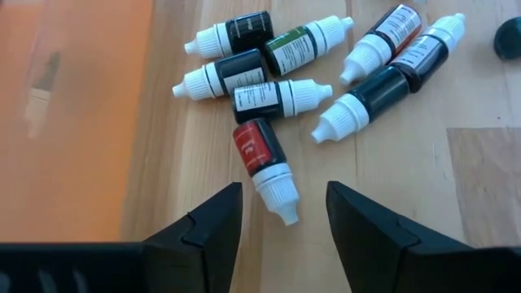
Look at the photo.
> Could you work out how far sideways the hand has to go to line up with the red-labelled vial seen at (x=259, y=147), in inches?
Left by 0.5 in
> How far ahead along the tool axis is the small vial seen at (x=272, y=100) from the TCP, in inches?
Approximately 1.0 in
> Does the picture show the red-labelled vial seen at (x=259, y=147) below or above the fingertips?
Above
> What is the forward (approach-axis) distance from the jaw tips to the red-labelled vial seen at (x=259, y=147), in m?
Approximately 0.012 m
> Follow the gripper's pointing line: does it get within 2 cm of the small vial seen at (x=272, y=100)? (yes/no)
No
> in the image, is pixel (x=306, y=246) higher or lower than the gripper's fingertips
Lower
